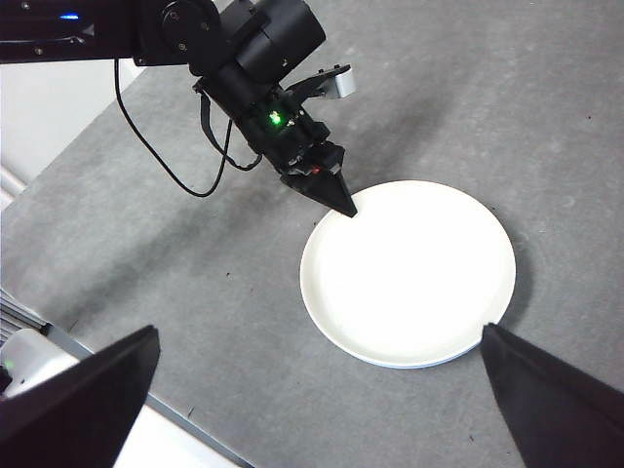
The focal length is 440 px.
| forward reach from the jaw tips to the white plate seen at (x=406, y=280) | 0.30 m. |
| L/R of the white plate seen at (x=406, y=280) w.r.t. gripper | Right. |
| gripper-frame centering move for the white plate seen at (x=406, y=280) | Right by 0.09 m, down by 0.14 m. |
